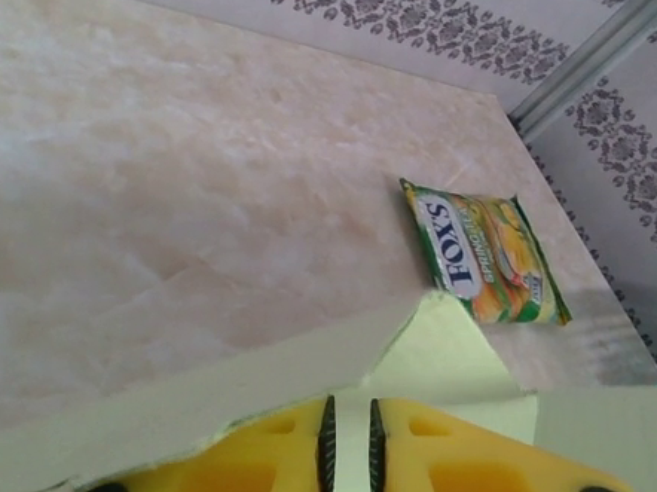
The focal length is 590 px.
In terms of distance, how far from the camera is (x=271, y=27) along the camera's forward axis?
541 millimetres

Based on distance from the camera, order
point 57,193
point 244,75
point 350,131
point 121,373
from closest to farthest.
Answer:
point 121,373 → point 57,193 → point 244,75 → point 350,131

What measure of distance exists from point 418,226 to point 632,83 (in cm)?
41.4

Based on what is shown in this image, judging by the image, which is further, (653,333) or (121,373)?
(653,333)

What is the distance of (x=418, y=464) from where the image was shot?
7.0cm

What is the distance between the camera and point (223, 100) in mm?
462

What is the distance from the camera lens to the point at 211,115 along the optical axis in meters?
0.444

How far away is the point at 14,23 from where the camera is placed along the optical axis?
15.34 inches

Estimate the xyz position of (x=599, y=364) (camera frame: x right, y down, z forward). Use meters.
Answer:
(0.252, 0.110, 0.538)

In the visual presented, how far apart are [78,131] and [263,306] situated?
0.529 feet

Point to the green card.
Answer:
(180,410)

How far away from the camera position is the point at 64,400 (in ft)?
0.922

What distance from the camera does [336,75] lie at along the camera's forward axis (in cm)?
57.4

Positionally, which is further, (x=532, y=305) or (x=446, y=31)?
(x=446, y=31)

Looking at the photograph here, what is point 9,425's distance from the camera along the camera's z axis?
0.264 meters

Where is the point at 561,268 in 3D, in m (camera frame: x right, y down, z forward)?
(0.241, 0.023, 0.599)

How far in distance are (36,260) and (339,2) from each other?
0.370 m

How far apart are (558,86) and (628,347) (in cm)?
35.6
